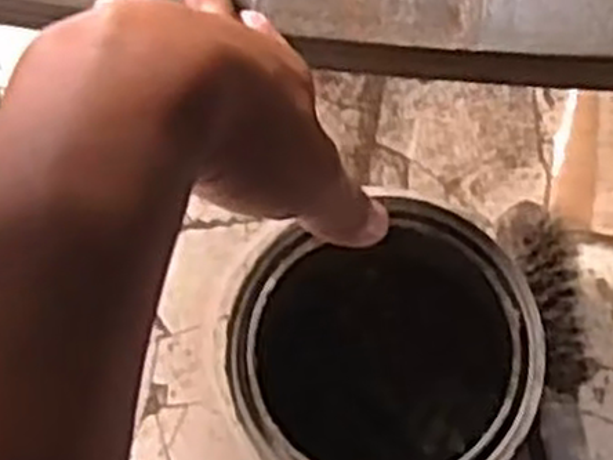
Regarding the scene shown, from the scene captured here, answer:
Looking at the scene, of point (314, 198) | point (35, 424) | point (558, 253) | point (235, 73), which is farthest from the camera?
point (558, 253)

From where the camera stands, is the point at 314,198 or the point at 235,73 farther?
the point at 314,198

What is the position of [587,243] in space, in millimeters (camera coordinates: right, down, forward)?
(176, 9, 652)

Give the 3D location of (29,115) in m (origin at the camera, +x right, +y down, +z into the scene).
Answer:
(-0.065, -0.027, 0.249)

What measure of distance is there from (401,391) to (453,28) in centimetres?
27.0

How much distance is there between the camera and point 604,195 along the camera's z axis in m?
0.654

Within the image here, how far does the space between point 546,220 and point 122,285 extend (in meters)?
0.422

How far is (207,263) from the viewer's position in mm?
676

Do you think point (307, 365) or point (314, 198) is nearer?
point (314, 198)

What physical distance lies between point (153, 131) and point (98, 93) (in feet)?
0.053

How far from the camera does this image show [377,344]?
2.094ft

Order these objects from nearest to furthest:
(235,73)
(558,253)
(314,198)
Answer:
(235,73)
(314,198)
(558,253)

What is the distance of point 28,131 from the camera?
0.246 m

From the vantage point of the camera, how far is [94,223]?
23.3 cm

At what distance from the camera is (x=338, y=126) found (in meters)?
0.684

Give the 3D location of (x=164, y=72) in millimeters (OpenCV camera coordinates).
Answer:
(-35, -39, 258)

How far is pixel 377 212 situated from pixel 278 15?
0.104m

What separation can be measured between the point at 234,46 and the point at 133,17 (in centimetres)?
2.9

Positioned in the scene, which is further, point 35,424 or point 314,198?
point 314,198

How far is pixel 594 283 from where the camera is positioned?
2.133 ft

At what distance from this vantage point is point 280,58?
0.307 metres

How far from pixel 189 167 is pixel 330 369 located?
389mm

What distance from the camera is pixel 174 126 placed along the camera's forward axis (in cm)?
25.7
